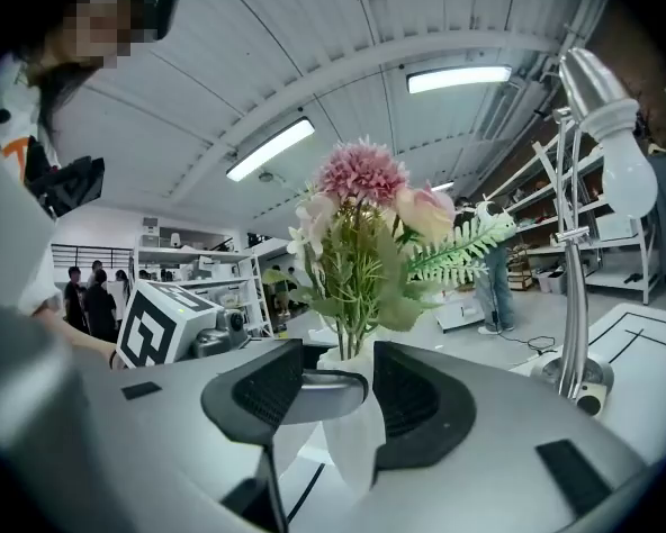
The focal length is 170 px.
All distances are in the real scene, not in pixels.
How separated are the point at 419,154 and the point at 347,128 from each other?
1.506m

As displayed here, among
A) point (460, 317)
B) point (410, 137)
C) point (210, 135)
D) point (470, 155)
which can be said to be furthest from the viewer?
point (470, 155)

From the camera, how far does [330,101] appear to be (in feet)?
4.496

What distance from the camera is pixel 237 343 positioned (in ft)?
0.460

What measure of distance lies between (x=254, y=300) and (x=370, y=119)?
11.795 ft

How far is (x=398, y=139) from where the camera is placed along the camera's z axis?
2.166m

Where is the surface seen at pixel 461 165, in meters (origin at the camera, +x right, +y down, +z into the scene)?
(3.001, -2.318, 3.010)

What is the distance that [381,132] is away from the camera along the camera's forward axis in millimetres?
1969

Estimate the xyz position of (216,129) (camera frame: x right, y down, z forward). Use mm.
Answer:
(-1261, -1450, 1302)

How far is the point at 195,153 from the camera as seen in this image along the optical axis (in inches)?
57.89

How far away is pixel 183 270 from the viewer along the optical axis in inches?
84.71

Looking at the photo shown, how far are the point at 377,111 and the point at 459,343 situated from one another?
2.835 m

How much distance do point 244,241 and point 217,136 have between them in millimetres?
2253

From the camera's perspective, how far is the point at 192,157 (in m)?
1.516

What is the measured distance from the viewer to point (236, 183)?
2331 mm

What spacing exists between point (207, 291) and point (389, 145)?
3.443 m

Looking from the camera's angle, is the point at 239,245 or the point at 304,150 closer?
the point at 304,150

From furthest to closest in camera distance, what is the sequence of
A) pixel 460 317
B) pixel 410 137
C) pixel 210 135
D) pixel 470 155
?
pixel 470 155 → pixel 410 137 → pixel 460 317 → pixel 210 135

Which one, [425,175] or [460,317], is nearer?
[460,317]

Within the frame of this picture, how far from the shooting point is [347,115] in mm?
1598

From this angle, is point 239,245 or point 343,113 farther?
point 239,245

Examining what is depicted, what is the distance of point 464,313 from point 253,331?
3.396 metres

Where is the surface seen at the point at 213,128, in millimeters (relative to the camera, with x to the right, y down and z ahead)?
(-1283, -1444, 1268)
